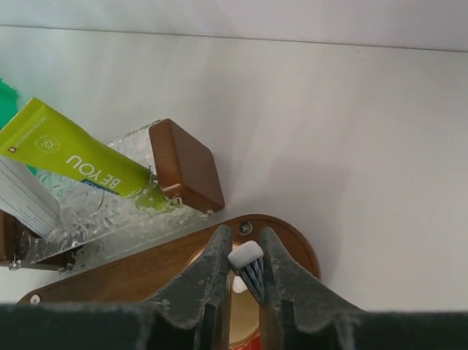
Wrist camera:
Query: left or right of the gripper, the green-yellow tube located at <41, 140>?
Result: My answer: left.
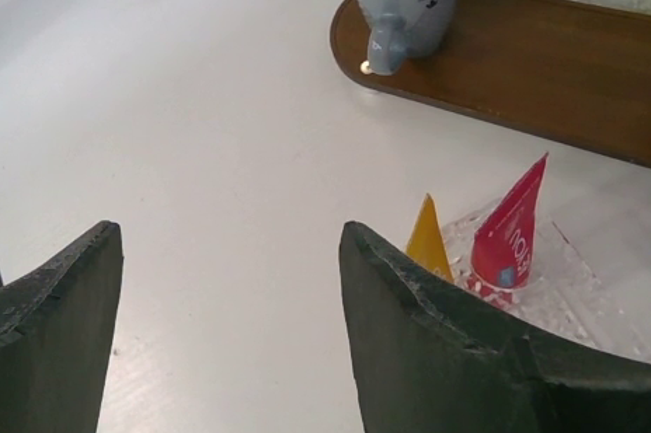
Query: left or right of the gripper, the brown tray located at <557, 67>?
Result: My answer: right.
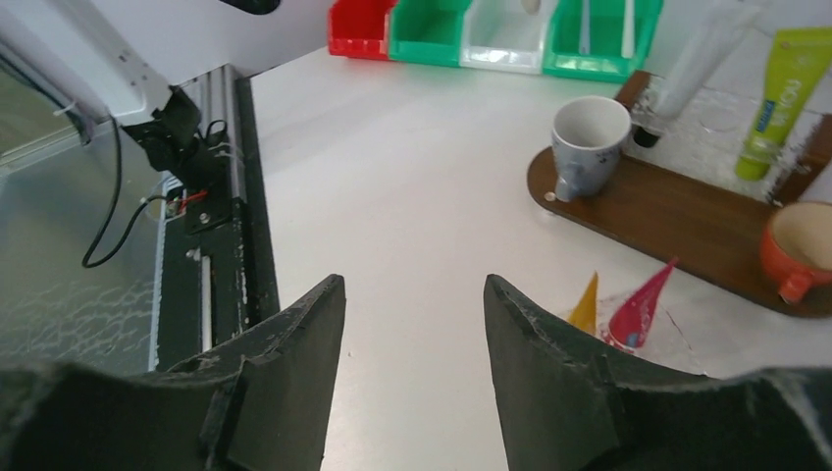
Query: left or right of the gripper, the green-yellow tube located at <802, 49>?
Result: My answer: right.
